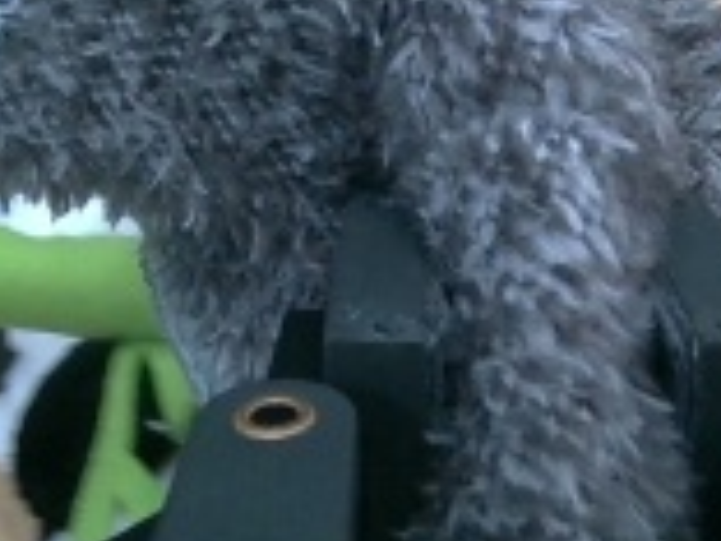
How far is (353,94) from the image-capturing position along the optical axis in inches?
3.64

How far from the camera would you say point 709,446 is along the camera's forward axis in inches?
2.94

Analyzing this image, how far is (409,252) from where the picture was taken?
86 mm

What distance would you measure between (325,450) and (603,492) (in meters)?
0.020

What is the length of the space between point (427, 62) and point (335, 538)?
43mm

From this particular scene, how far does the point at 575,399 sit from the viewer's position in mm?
74

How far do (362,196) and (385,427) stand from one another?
2.6 centimetres

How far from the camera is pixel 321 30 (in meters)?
0.091

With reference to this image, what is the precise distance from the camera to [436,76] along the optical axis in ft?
0.282

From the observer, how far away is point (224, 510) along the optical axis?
2.47 inches

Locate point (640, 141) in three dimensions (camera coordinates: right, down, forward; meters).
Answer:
(0.024, -0.011, 0.084)

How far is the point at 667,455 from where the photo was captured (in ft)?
0.247

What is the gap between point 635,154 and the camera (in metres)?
0.083

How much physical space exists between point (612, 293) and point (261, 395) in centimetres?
2.8

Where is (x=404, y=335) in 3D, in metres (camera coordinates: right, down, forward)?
(0.003, 0.005, 0.075)

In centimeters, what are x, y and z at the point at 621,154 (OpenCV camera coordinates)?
(2.2, -1.0, 8.2)

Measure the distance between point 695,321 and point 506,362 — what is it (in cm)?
1.5
